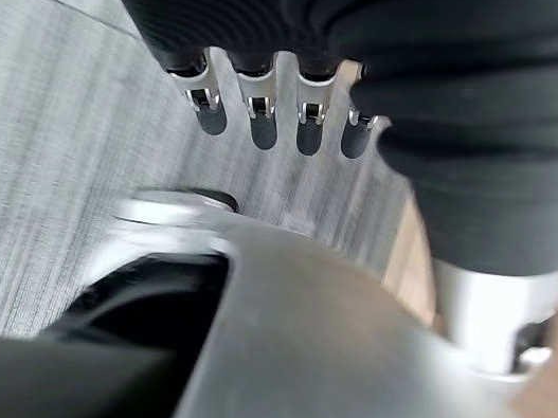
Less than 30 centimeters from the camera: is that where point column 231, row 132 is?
no

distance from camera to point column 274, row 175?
~66.3 centimeters

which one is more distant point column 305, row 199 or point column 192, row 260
point column 305, row 199

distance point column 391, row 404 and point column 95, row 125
~62.4 centimeters

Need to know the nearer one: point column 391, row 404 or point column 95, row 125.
point column 391, row 404

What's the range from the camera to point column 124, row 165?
~58.0 centimeters

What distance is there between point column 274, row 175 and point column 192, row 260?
~53.2 centimeters

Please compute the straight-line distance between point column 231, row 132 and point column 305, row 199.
~19.6 centimeters

